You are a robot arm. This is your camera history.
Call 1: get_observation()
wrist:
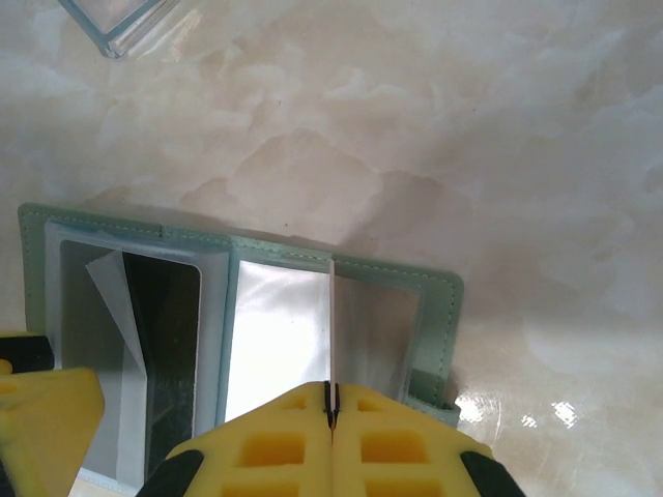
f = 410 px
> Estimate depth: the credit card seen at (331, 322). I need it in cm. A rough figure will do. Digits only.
13
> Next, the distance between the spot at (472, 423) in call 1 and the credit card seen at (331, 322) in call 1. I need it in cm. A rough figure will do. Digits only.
6
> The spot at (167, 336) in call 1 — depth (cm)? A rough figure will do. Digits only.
14
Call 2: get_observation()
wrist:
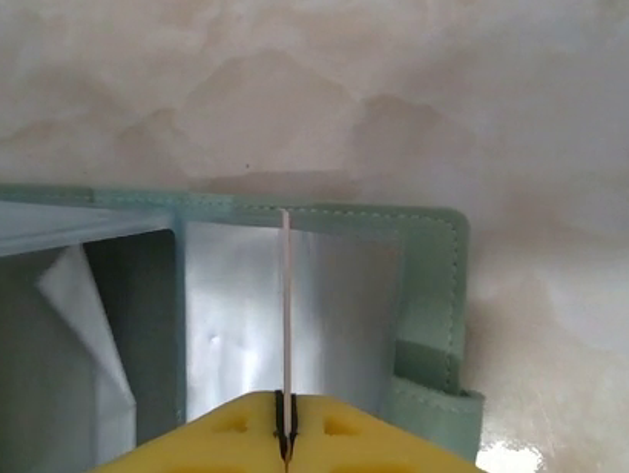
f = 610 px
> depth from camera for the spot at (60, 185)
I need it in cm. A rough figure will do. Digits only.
17
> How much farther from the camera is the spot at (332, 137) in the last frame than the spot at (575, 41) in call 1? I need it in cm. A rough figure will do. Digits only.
4
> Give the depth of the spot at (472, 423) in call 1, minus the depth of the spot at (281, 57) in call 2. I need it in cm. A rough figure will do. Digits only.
-2
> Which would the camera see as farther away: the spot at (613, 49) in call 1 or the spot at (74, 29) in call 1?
spot at (74, 29) in call 1
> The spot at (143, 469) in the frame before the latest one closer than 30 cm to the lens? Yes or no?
Yes
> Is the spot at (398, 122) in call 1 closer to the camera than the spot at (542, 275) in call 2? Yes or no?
Yes
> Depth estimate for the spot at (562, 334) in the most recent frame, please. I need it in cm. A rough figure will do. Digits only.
15
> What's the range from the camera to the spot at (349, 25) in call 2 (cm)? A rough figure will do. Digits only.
15
